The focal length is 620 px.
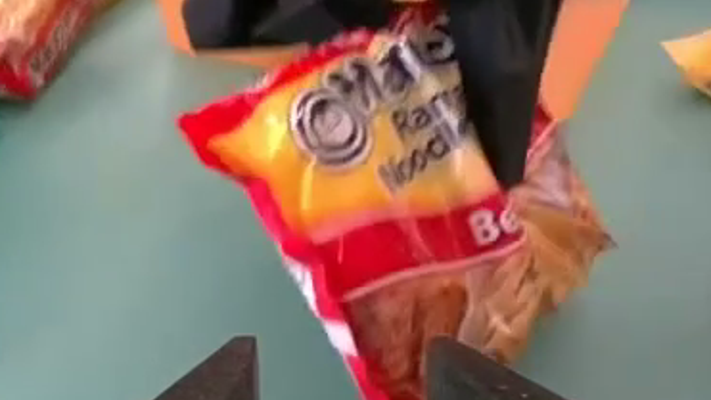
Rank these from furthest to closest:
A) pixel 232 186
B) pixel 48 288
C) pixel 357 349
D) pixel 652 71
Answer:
pixel 652 71
pixel 232 186
pixel 48 288
pixel 357 349

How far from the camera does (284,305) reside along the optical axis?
222 mm

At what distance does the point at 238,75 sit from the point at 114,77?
7.0 cm

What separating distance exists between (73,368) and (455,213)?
13.4 cm

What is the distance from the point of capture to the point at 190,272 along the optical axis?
231mm

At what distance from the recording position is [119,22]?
39.4 centimetres

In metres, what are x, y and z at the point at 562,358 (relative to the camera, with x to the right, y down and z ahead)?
(0.069, 0.054, 0.213)

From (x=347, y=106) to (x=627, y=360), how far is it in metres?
0.136

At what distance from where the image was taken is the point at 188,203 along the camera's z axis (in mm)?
262

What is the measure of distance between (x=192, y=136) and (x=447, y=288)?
0.072m

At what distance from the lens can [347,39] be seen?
163mm

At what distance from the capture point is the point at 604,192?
0.946 feet

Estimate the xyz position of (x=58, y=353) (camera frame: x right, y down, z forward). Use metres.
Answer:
(-0.101, 0.052, 0.198)

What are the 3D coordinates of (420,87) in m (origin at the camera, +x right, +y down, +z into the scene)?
(0.016, -0.028, 0.163)

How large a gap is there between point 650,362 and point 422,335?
0.348ft

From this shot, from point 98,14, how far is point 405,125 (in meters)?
0.318

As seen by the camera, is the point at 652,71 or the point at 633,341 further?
the point at 652,71

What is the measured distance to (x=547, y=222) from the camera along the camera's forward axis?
0.195 metres

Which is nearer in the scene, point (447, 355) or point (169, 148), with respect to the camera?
point (447, 355)

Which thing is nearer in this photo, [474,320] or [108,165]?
[474,320]

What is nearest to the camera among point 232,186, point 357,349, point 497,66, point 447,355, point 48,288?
point 447,355

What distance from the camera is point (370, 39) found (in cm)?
16.5

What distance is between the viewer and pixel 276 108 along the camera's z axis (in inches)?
5.71
